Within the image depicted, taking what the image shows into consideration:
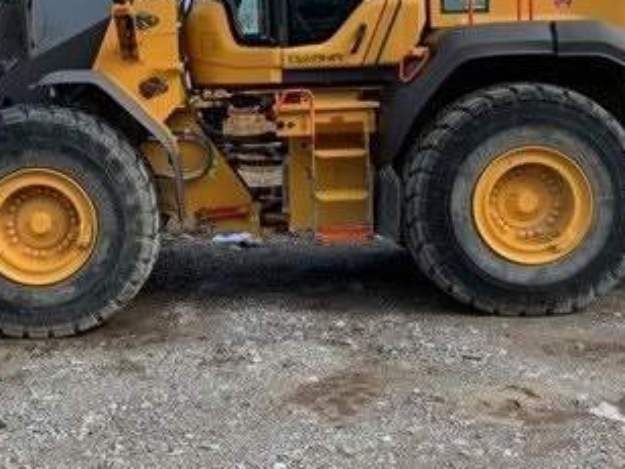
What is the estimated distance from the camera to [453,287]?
5.98 metres

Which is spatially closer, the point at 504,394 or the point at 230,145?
the point at 504,394

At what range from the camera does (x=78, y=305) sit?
5.61 m

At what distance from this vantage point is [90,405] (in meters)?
4.52

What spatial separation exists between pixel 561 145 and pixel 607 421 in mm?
2033

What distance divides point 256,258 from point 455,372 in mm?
3012

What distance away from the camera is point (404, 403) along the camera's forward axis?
4579 mm

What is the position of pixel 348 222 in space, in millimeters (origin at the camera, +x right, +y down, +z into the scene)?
(210, -76, 6152)

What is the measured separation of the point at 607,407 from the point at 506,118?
193cm

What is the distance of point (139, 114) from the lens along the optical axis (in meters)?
5.77

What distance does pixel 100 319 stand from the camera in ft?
18.5

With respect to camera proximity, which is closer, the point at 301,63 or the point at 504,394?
the point at 504,394

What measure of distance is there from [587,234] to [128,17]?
9.68ft

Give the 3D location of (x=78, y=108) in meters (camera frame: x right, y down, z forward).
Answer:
(-1.38, -0.74, 5.88)

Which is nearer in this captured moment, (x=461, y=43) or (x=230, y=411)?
(x=230, y=411)

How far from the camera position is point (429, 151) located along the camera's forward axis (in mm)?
5867

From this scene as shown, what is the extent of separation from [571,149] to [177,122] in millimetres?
2311

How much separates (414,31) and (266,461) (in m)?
3.03

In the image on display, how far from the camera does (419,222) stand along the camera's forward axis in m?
5.92

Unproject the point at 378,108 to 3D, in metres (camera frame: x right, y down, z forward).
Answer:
(0.40, -0.76, 6.16)

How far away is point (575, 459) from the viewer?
157 inches
